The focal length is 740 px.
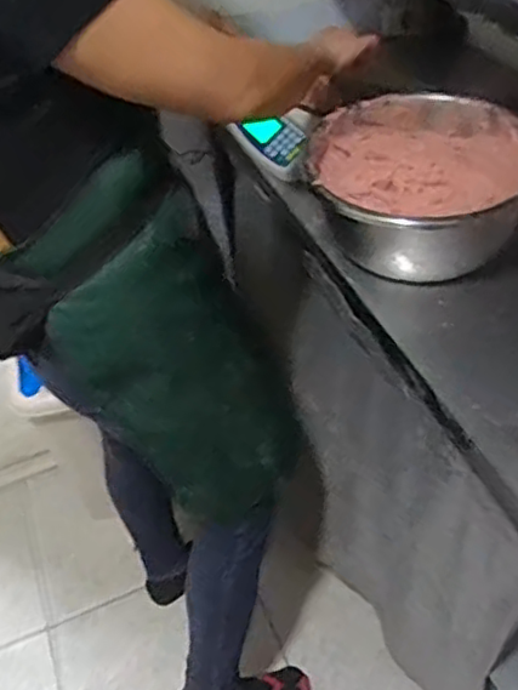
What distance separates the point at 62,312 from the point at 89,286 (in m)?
0.041

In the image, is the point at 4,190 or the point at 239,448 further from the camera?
the point at 239,448

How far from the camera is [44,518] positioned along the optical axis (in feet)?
5.558

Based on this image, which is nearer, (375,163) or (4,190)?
(4,190)

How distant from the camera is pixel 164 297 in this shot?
868mm

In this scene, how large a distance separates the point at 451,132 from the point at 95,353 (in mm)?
547

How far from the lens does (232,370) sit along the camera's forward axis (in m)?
0.943

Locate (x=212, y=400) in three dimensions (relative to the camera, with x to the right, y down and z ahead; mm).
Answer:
(-54, 69, 924)

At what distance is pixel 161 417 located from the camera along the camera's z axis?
3.020 ft

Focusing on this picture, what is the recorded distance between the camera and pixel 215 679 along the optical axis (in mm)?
1243

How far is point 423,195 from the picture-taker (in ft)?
2.659

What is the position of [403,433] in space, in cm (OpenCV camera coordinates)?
(18.7, 11.4, 93.2)

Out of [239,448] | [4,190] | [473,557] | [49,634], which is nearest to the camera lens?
[4,190]

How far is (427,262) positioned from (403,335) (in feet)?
0.307

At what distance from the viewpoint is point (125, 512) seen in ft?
4.634

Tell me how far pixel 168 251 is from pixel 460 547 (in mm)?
495

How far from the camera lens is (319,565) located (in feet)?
4.739

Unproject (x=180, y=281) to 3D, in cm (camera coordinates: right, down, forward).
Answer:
(-8.9, -7.4, 87.5)

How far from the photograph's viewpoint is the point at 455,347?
30.13 inches

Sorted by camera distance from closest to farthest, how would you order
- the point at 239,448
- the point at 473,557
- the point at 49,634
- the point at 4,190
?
1. the point at 4,190
2. the point at 473,557
3. the point at 239,448
4. the point at 49,634

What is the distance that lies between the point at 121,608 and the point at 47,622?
14.5 centimetres

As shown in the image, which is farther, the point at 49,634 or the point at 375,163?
the point at 49,634

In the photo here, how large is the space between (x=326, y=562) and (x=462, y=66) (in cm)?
97.1
